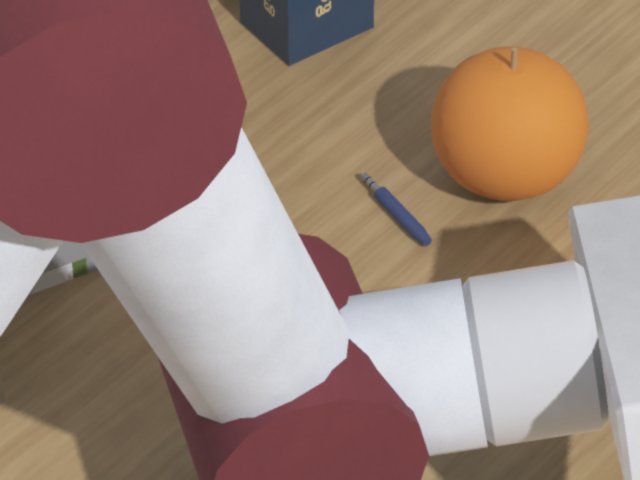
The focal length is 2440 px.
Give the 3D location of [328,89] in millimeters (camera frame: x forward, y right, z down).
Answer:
(1124, 4, -69)

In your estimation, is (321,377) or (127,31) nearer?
(127,31)

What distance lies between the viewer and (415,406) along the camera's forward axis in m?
0.867

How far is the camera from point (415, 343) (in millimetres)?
868

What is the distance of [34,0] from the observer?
648 mm

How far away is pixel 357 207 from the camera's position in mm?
1066

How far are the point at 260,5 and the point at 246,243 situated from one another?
1.258 ft

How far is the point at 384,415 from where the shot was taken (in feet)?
2.804

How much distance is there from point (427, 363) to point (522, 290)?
1.72 inches

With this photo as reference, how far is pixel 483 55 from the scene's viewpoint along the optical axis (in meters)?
1.049

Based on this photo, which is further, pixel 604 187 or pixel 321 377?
pixel 604 187

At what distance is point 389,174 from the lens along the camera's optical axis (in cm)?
108.1

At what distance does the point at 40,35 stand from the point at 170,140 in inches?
2.19

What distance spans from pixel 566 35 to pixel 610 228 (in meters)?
0.244

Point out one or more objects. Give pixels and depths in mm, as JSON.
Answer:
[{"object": "plug", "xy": [398, 211], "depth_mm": 1055}]

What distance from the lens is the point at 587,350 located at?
0.861m

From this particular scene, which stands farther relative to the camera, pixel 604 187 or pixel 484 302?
pixel 604 187

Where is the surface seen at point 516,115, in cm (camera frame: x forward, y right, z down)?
(102.5, 8.2, -5.2)
